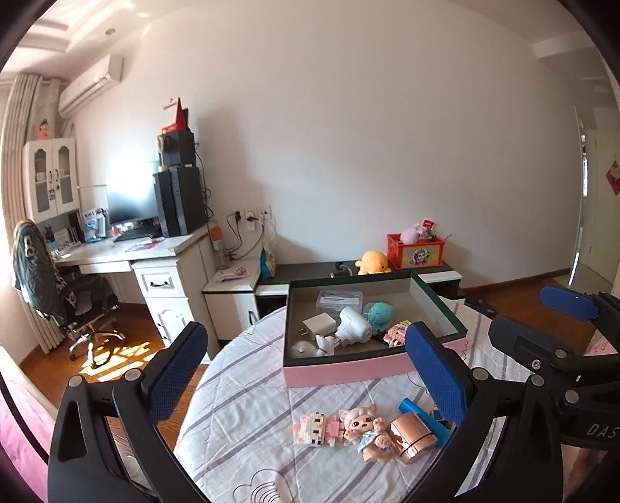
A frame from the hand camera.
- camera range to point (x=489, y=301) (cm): 149.6
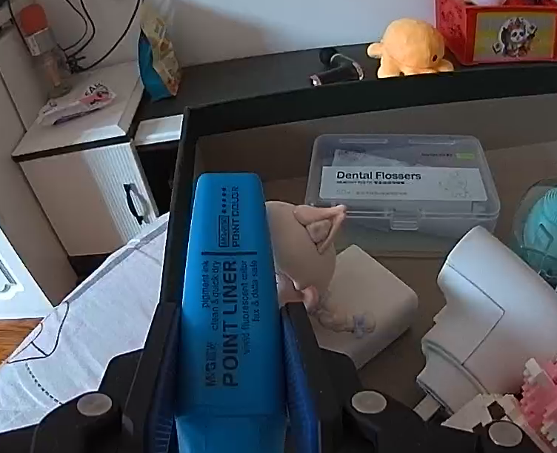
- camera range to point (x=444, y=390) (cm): 13.0
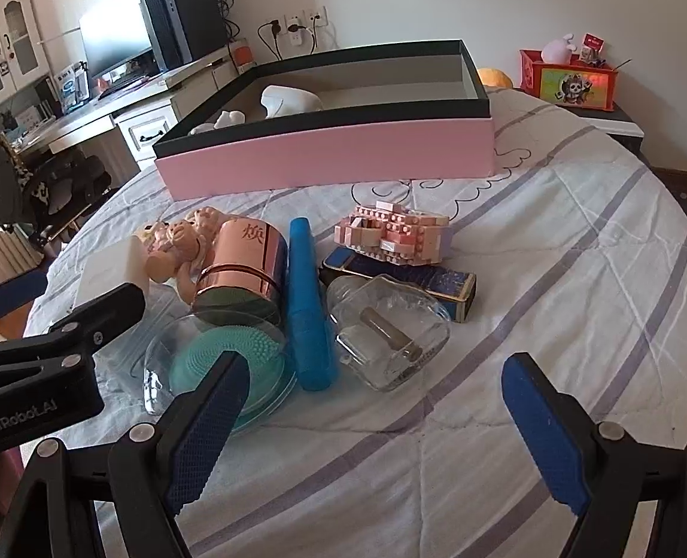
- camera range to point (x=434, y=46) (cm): 36.9
